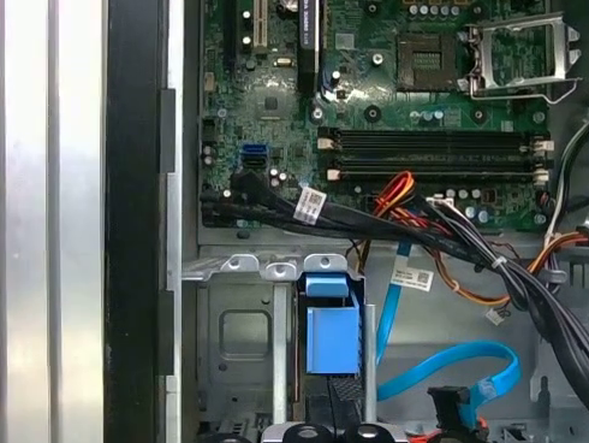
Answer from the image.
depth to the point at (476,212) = 33.1 centimetres
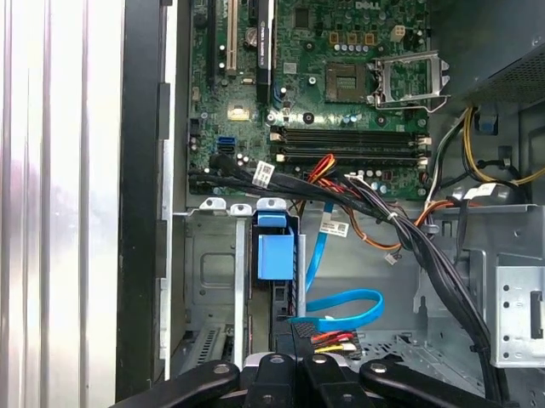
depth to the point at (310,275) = 28.9 centimetres
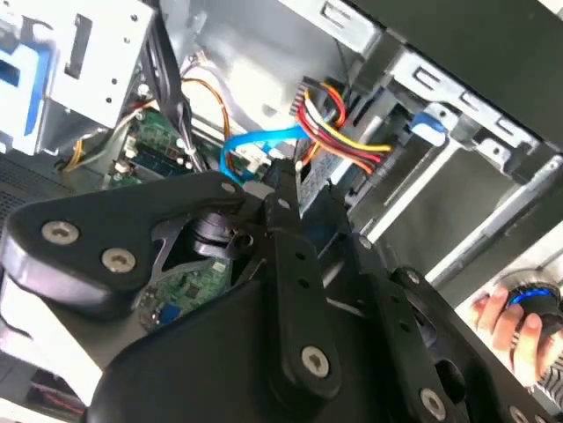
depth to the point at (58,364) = 6.4 centimetres
